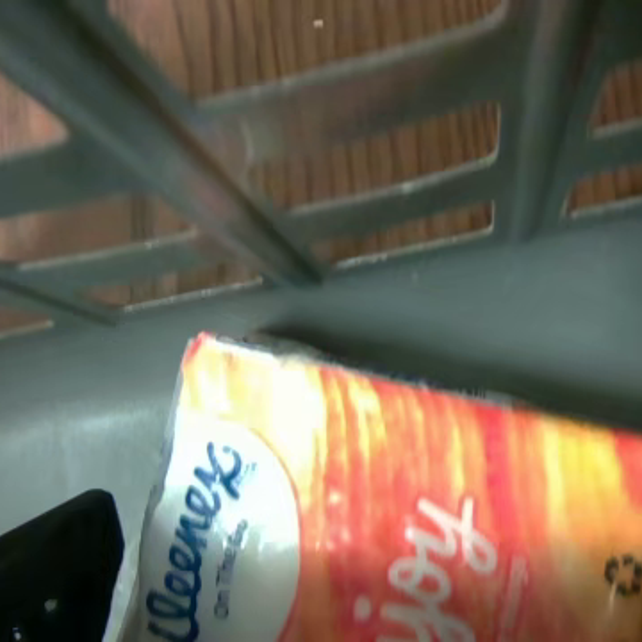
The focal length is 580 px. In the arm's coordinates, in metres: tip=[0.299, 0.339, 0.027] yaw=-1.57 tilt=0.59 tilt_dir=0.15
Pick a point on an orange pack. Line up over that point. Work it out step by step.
Orange pack: pixel (389, 510)
Going straight down, the gripper lands at: (385, 526)
Error right in the picture ~ 0.003 m
Error up in the picture ~ 0.007 m
Picture right, in the arm's axes = (cos(yaw), sin(yaw)) = (cos(-1.57), sin(-1.57)) = (0.001, -1.000)
Picture up, in the arm's axes = (-sin(yaw), cos(yaw)) = (1.000, 0.001)
Move = error right * picture right + error up * picture up = 0.003 * (0.001, -1.000) + 0.007 * (1.000, 0.001) = (0.007, -0.003) m
New position = tip + move = (0.299, 0.339) + (0.007, -0.003) = (0.306, 0.336) m
Length of the move = sqrt(0.007**2 + (-0.003)**2) = 0.008 m
Lined up already (within 0.02 m)? 0.008 < 0.02, so yes
